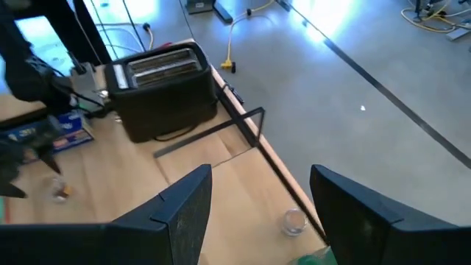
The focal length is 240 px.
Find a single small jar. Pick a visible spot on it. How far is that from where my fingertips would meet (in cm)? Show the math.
Where the fingertips would meet: at (263, 174), depth: about 10.9 cm
Single small jar: at (294, 221), depth: about 41.2 cm
Ahead = object depth - fingertip depth = 41.2 - 10.9 = 30.3 cm
Right of the fingertips: about 8.3 cm
Down from the fingertips: about 13.4 cm
Straight-line distance = sqrt(ahead^2 + right^2 + down^2) = sqrt(30.3^2 + 8.3^2 + 13.4^2) = 34.2 cm
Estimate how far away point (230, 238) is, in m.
0.426
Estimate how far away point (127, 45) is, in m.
2.036
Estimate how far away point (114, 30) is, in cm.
214.3
